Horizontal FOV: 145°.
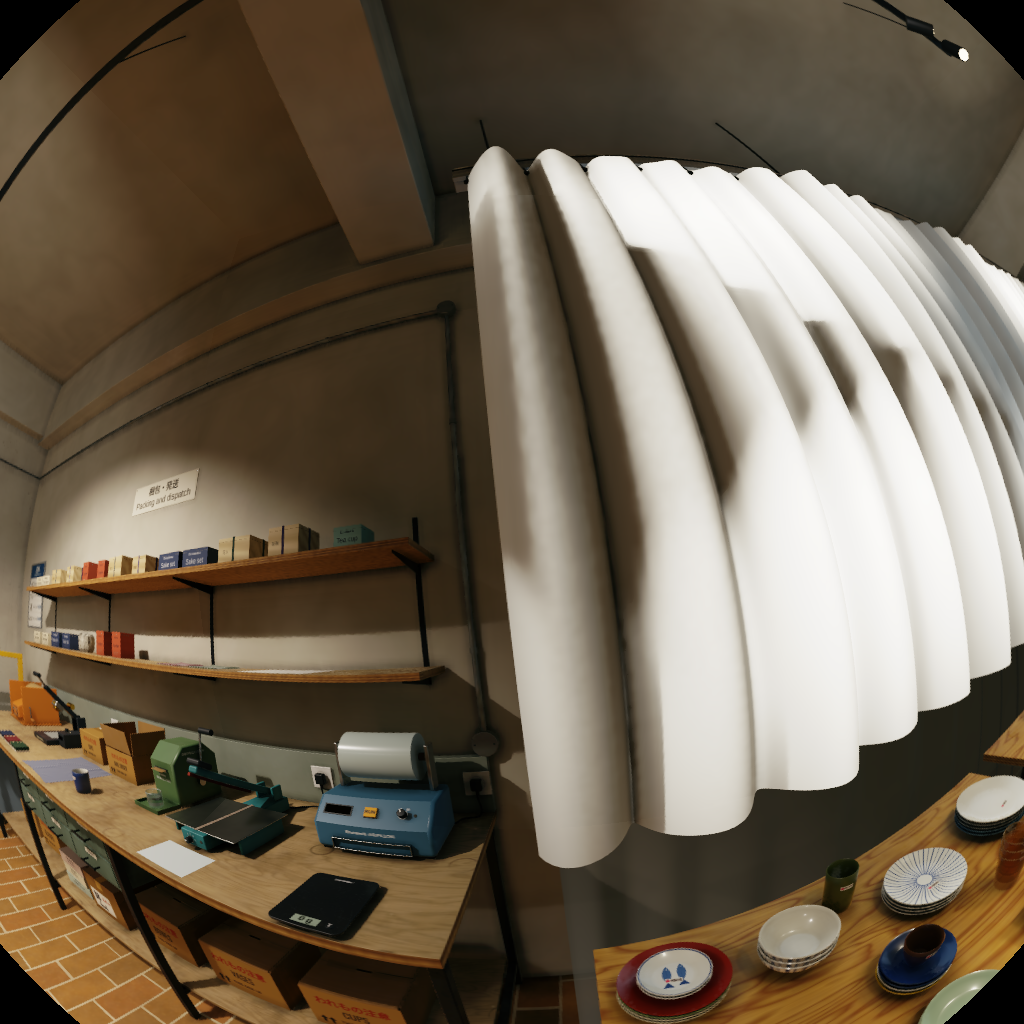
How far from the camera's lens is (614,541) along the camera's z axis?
0.659m

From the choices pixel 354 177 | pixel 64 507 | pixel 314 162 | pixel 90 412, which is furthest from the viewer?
pixel 90 412

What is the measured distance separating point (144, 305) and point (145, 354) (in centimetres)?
52.7

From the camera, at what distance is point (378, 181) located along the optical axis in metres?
1.203

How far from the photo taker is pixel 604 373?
0.693 m

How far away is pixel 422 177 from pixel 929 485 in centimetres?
220.4

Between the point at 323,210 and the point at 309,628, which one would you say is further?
the point at 323,210

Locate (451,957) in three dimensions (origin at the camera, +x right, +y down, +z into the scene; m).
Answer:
(-0.227, 1.672, 0.831)

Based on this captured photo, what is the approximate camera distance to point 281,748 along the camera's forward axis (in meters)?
1.122

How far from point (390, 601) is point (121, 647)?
140.2 centimetres

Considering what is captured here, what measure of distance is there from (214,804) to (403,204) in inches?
92.55

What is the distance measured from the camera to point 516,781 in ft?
3.495

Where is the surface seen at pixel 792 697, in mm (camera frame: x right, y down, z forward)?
(463, 306, 505)

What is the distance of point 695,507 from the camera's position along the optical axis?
1.902 ft

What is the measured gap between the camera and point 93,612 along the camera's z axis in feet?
4.536

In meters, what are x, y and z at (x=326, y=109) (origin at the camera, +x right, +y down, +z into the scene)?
(-0.674, -1.462, 0.824)

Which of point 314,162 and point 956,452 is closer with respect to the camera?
point 956,452

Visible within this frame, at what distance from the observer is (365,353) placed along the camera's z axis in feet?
5.271

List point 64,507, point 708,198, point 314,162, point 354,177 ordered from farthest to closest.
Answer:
point 64,507 > point 354,177 > point 314,162 > point 708,198

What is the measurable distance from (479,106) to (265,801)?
300.9 centimetres

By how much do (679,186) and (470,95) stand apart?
4.096 ft

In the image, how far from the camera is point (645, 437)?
624 mm
